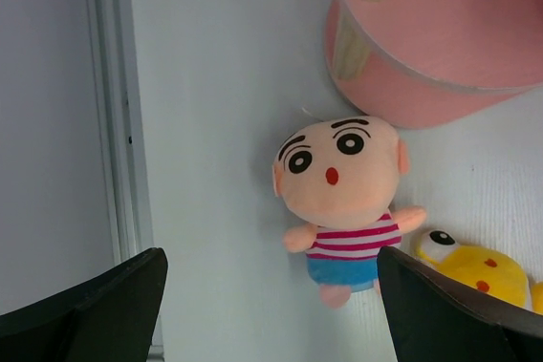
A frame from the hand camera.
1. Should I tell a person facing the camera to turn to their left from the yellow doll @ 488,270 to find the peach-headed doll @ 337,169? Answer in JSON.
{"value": "no"}
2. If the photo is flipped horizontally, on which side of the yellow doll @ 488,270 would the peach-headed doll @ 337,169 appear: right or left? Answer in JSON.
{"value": "right"}
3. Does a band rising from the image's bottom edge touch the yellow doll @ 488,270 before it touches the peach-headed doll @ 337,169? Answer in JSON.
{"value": "yes"}
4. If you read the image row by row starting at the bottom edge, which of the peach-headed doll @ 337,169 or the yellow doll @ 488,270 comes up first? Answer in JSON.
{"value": "the yellow doll"}
